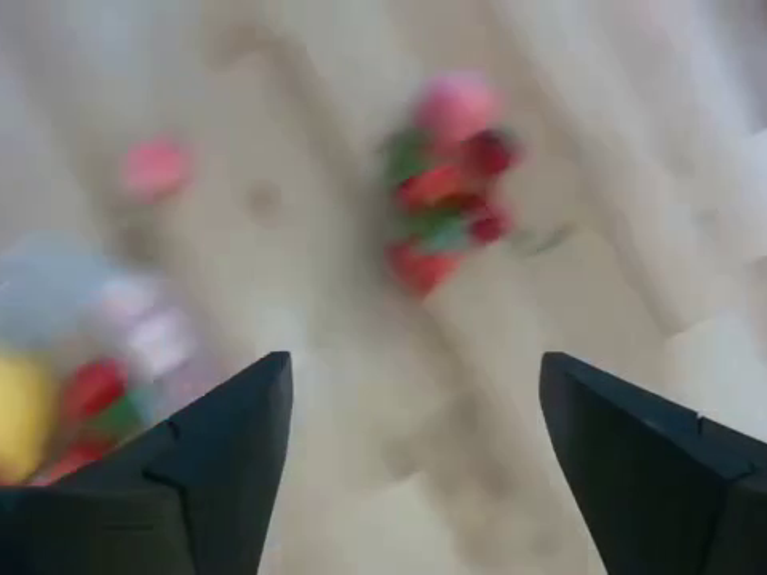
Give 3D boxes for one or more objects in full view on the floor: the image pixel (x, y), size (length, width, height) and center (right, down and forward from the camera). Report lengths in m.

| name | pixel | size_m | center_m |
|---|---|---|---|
| dark red berry | [488, 230] | [0.014, 0.010, 0.019] | [0.047, -0.026, 0.241] |
| pink round toy | [155, 170] | [0.034, 0.027, 0.020] | [-0.111, -0.057, 0.243] |
| pink round toy | [453, 107] | [0.038, 0.034, 0.018] | [0.035, -0.085, 0.240] |

